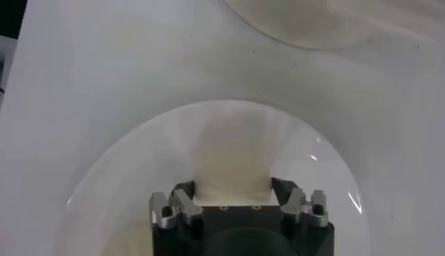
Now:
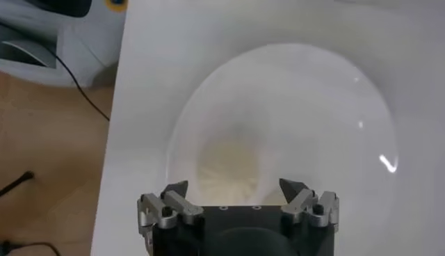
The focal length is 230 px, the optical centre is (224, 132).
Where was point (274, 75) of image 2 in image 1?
[210, 138]
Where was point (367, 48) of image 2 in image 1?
[330, 102]
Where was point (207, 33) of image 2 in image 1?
[126, 82]
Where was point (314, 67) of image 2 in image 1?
[262, 127]
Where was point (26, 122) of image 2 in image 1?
out of view
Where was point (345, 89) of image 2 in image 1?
[302, 154]
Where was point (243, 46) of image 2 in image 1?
[173, 99]
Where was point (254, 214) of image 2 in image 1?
on the gripper
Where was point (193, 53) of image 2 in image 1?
[106, 107]
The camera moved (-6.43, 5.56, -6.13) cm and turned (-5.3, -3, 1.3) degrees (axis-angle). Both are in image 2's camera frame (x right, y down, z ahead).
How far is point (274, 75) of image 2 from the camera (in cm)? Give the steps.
In image 1: (210, 138)
Lens distortion: small
With the camera's turn undone = (210, 138) rotated by (5.3, 3, -1.3) degrees = (222, 117)
Disparity in x = 222 - 274 = -52 px
Pixels from centre = 222 - 224 = -2 px
Depth = (focal length * move right - pixels from centre * move ahead) / disparity = (230 * (-6.43) - (-2) * (-6.13)) / (-52) = (-1478.9 - 12.26) / (-52) = -1491.16 / (-52) = 28.7 cm
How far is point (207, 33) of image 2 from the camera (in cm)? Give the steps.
In image 1: (126, 82)
Lens distortion: small
With the camera's turn undone = (126, 82) rotated by (5.3, 3, -1.3) degrees = (136, 63)
Disparity in x = 136 - 207 = -71 px
Pixels from centre = 136 - 224 = -88 px
Depth = (focal length * move right - pixels from centre * move ahead) / disparity = (230 * (-6.43) - (-88) * (-6.13)) / (-71) = (-1478.9 - 539.44) / (-71) = -2018.34 / (-71) = 28.4 cm
